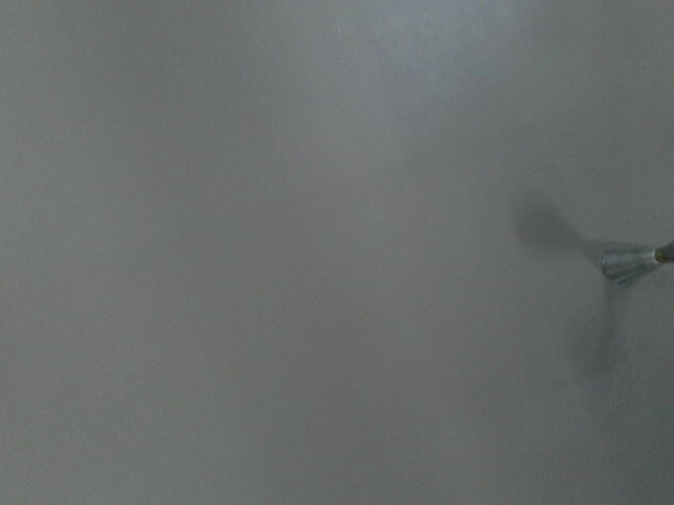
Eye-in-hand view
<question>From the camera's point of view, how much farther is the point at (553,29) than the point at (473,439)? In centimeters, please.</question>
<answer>10.4</answer>
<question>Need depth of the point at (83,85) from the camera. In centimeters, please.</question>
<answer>44.7</answer>
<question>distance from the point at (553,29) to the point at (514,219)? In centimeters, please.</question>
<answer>22.7</answer>
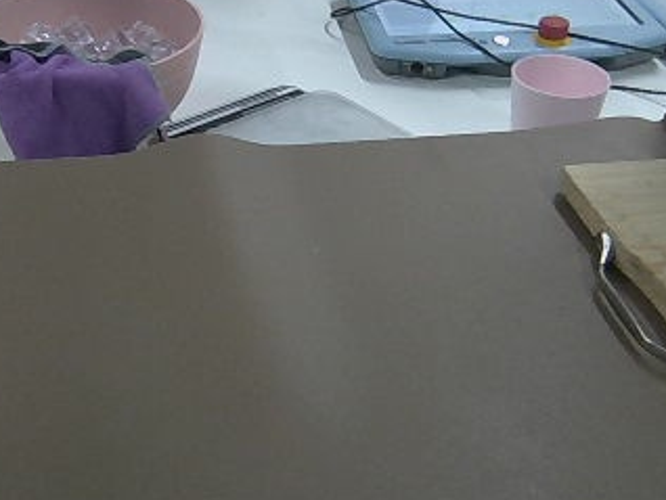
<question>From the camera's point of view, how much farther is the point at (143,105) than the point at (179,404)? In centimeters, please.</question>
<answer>26.3</answer>
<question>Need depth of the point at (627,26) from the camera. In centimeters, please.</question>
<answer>98.2</answer>
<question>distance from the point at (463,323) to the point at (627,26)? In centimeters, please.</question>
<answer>59.9</answer>
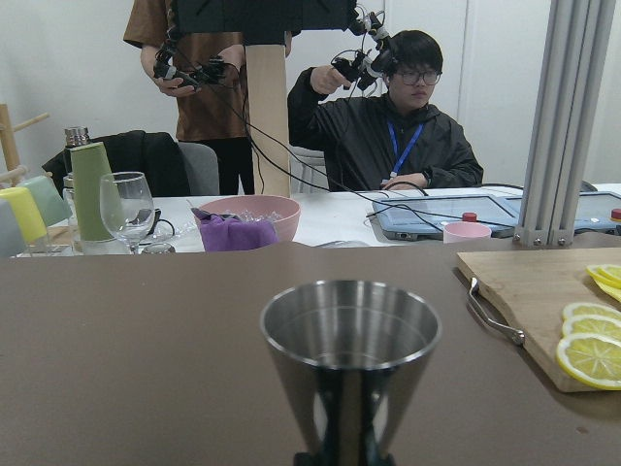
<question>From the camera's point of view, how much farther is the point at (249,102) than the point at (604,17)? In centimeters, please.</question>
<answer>62.6</answer>
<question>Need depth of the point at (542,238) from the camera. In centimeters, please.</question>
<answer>58.6</answer>
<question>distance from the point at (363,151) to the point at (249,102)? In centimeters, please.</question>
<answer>53.6</answer>
